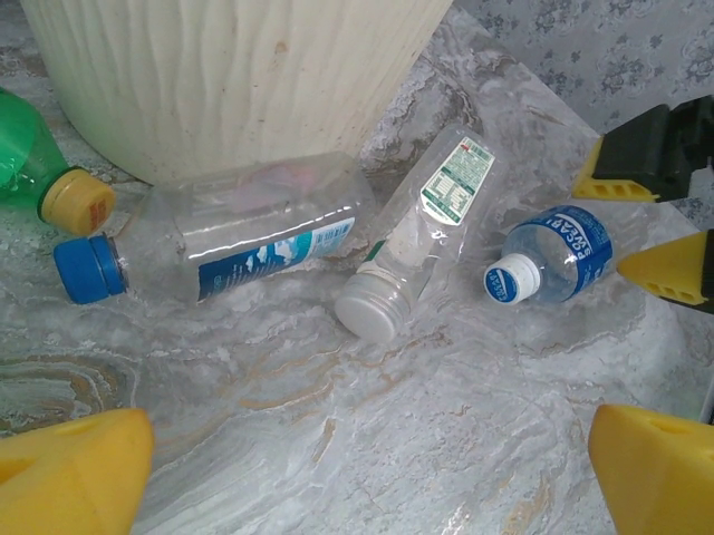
Query: Relative to the gripper's current aim, how far over and up or down is the yellow cap?
a: left by 0.137 metres, then up by 0.012 metres b: right by 0.137 metres, then up by 0.012 metres
Result: a
Query: how far ahead of the gripper tips is the small blue-labelled bottle along its axis
a: 0.046 metres b: 0.096 metres c: 0.200 metres
Result: c
Query: Determine the left-right offset of the small blue-labelled bottle from the fingertips.
a: right by 0.125 metres b: left by 0.125 metres
Result: a
Query: What's the approach distance from the fingertips to the yellow cap?
a: 0.129 metres b: 0.277 metres c: 0.598 metres d: 1.289 metres
Result: a
